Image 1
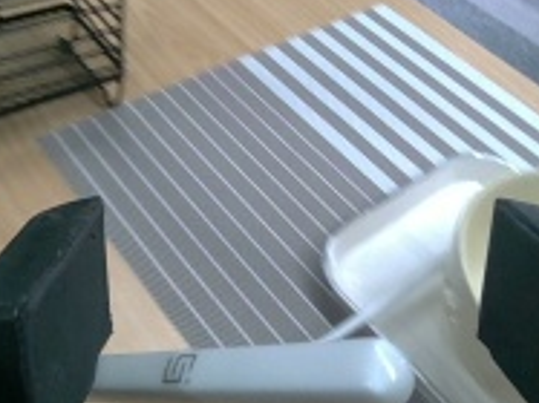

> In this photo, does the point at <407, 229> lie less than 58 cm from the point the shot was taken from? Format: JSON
{"value": true}
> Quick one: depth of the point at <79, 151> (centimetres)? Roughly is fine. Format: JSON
{"value_cm": 36}
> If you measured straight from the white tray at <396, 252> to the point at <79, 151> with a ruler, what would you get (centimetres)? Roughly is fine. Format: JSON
{"value_cm": 19}
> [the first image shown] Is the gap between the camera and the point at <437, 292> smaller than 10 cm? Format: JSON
{"value": false}
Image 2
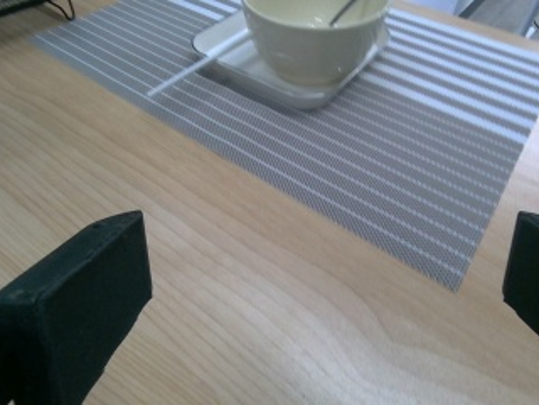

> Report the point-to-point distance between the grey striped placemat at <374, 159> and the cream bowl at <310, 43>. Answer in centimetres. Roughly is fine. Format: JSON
{"value_cm": 10}
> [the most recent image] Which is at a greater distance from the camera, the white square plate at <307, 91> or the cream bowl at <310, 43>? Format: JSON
{"value": "white square plate"}
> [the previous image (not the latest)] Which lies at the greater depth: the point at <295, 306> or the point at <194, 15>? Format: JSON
{"value": "point at <194, 15>"}
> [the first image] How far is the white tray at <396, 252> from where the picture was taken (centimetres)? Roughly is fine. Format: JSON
{"value_cm": 34}
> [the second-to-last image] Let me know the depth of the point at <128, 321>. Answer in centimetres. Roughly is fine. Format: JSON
{"value_cm": 29}
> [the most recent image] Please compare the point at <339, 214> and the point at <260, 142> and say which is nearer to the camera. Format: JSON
{"value": "point at <339, 214>"}
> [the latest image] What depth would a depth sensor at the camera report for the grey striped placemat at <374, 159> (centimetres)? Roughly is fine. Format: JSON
{"value_cm": 26}
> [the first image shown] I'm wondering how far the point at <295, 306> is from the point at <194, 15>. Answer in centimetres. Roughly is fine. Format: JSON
{"value_cm": 25}
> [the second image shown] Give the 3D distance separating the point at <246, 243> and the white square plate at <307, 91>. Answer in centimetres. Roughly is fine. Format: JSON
{"value_cm": 15}
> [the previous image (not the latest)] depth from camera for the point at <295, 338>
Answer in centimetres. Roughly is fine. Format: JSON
{"value_cm": 30}
